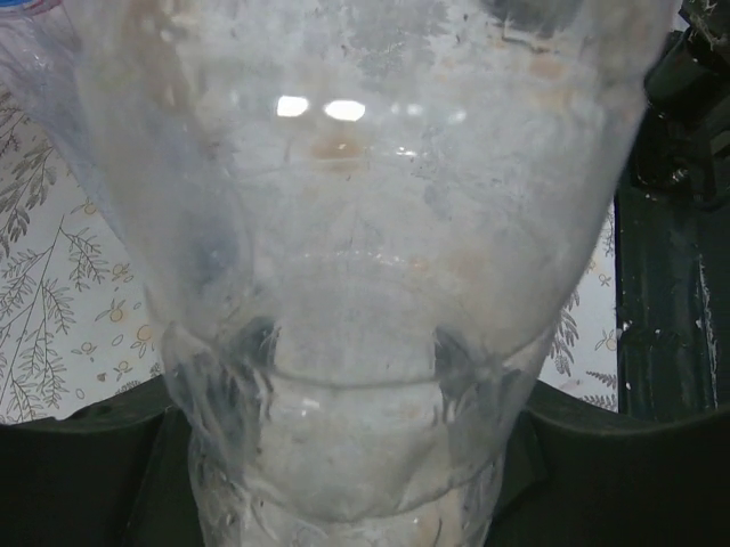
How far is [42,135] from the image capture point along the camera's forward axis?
34.8cm

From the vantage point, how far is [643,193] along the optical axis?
1.233ft

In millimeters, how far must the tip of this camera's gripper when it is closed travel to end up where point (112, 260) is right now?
239

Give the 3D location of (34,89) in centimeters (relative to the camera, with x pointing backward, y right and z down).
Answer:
(-15.7, -11.4, -6.7)

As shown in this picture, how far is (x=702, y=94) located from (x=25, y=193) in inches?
21.25

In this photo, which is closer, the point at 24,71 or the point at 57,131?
the point at 24,71

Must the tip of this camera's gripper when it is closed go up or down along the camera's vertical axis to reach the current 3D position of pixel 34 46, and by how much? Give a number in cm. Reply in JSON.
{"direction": "up", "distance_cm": 9.5}

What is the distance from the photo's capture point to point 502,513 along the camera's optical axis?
82 millimetres

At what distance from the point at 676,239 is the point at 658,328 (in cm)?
8.4

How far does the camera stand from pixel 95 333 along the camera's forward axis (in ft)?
0.964

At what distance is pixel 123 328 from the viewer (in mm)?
296

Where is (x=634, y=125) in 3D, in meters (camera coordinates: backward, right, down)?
(-0.396, 0.249, -0.136)

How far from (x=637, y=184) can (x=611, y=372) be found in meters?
0.171

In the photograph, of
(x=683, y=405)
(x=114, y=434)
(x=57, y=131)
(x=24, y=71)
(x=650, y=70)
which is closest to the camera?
(x=114, y=434)

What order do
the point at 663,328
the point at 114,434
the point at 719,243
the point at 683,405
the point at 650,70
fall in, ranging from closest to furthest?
the point at 114,434 → the point at 683,405 → the point at 663,328 → the point at 719,243 → the point at 650,70

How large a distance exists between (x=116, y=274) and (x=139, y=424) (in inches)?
10.97

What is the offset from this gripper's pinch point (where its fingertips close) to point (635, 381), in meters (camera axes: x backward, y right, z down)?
(-0.164, 0.200, 0.055)

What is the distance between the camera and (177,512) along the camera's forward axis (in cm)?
7.7

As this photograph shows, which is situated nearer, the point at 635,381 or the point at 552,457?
the point at 552,457

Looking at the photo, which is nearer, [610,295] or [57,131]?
[57,131]

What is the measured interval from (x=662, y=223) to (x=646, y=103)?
0.116 m

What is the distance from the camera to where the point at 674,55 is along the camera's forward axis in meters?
0.362

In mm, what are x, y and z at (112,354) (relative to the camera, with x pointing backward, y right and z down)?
(-289, -159, 50)

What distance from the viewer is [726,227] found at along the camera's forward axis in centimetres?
36.6

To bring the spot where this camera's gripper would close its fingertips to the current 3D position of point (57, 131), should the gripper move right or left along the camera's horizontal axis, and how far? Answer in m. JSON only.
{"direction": "left", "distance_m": 0.116}

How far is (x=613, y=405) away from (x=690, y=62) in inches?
11.08

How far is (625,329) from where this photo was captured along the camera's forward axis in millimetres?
326
